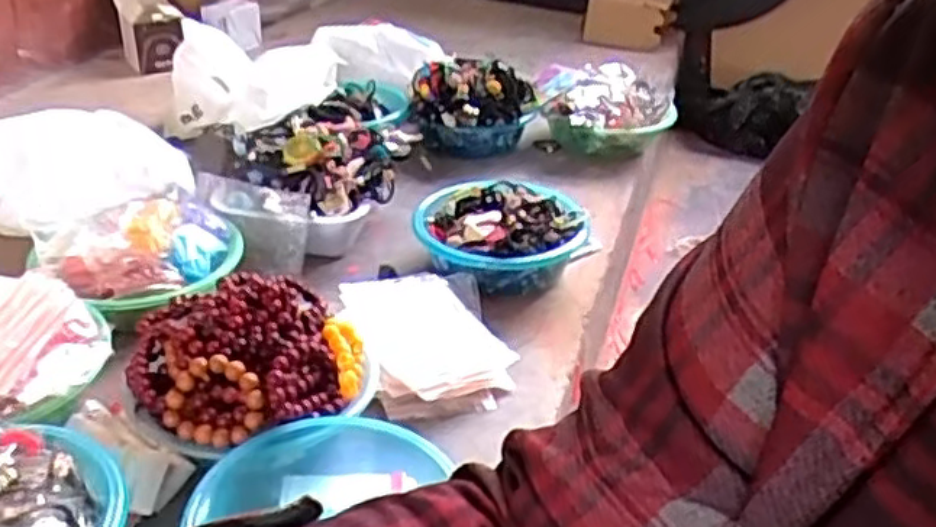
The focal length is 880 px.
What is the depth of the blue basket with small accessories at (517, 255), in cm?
117.5
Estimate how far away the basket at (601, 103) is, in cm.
154.8
